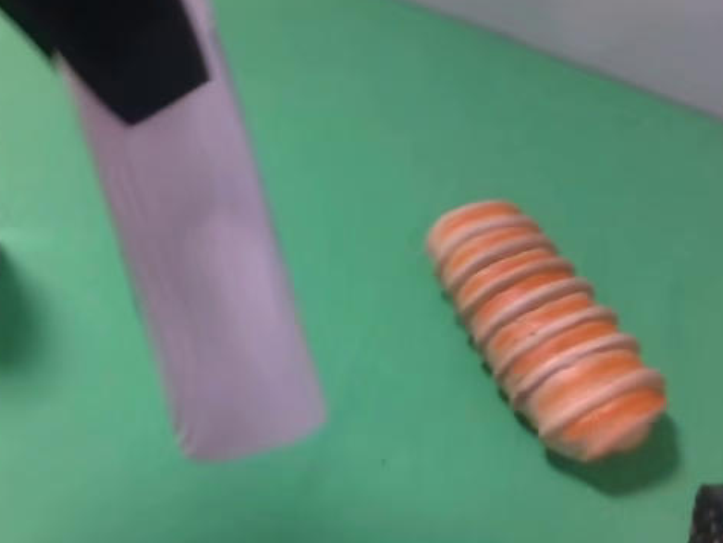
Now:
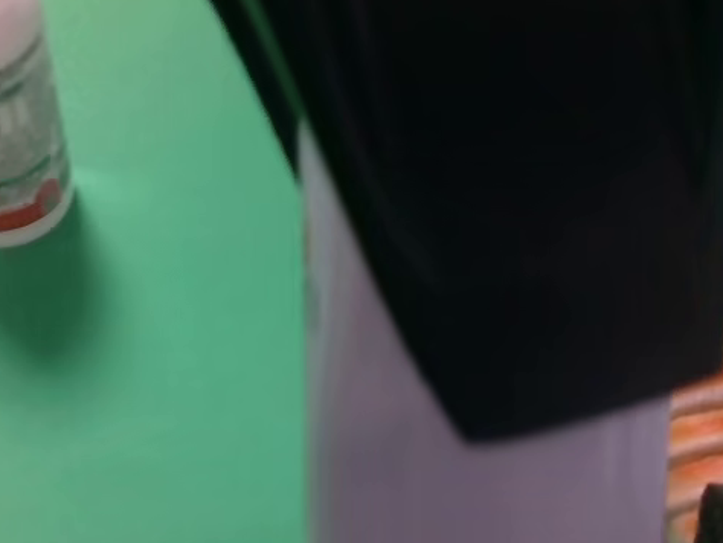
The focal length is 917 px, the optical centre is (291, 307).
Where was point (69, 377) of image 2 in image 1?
[25, 373]
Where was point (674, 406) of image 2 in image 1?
[462, 273]
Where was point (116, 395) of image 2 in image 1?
[64, 377]
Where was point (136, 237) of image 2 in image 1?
[54, 265]
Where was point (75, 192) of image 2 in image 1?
[0, 245]
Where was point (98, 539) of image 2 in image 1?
[72, 475]
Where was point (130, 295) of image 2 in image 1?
[59, 306]
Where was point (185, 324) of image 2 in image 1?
[105, 316]
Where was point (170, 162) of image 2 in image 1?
[68, 206]
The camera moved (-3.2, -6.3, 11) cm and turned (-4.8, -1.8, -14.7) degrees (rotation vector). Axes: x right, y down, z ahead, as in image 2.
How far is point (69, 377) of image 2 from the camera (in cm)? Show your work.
In image 1: (25, 373)
Lens distortion: small
With the camera's turn undone = (25, 373) rotated by (4.8, 1.8, 14.7) degrees = (57, 231)
Disparity in y = 231 - 377 = -146 px
Pixels from centre = 231 - 307 = -76 px
Depth = (focal length × move down - pixels from centre × move ahead) / disparity = (917 × (-6.3) - (-76) × 11) / (-146) = (-5777.1 - (-836)) / (-146) = -4941.1 / (-146) = 33.8 cm
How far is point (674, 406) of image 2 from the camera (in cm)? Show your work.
In image 1: (462, 273)
Lens distortion: small
With the camera's turn undone = (462, 273) rotated by (4.8, 1.8, 14.7) degrees = (506, 245)
Disparity in x = 506 - 674 = -168 px
Pixels from centre = 506 - 291 = 215 px
Depth = (focal length × move right - pixels from centre × move ahead) / disparity = (917 × (-3.2) - 215 × 11) / (-168) = (-2934.4 - 2365) / (-168) = -5299.4 / (-168) = 31.5 cm
